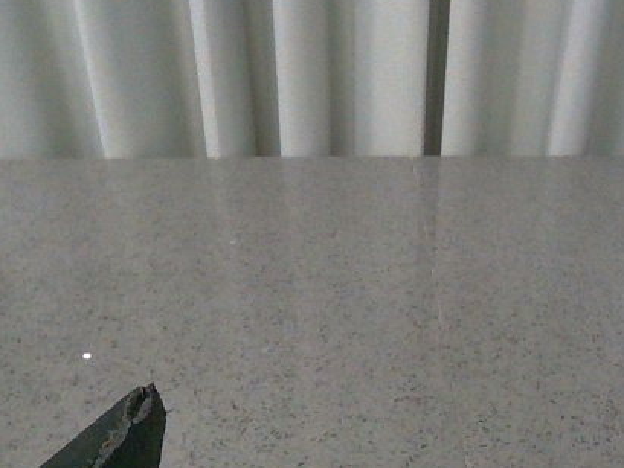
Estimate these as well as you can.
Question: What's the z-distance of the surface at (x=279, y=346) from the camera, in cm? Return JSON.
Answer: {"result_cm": 37.2}

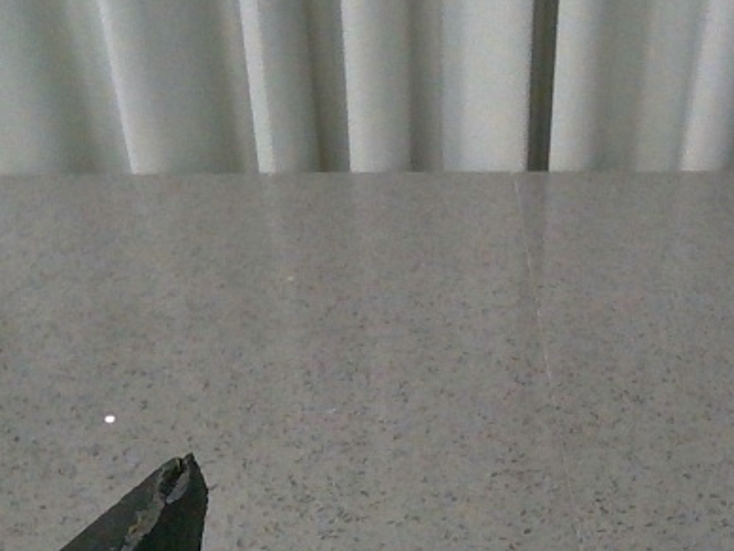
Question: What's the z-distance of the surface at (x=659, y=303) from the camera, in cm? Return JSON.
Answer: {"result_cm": 44.6}

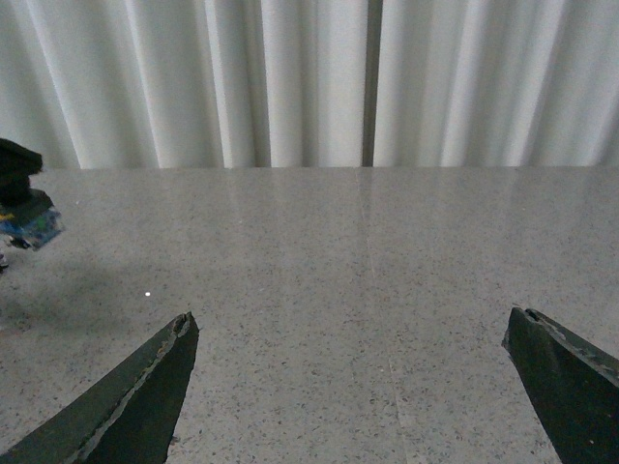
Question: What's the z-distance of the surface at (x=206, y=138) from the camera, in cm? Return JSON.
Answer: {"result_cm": 70.2}

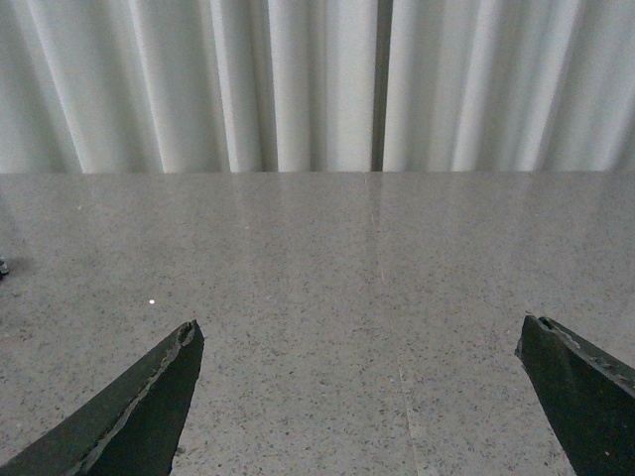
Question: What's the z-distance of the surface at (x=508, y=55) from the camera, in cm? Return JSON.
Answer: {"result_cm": 59.9}

